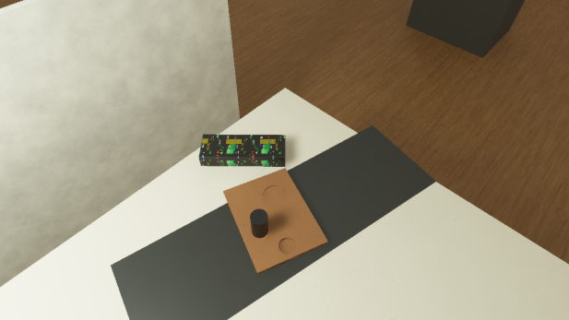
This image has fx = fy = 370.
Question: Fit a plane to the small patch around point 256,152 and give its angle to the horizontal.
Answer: 2°

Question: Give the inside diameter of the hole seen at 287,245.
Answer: 1.4 inches

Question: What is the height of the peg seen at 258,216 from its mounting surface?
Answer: 2.2 inches

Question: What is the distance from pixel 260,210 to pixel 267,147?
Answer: 7.5 inches

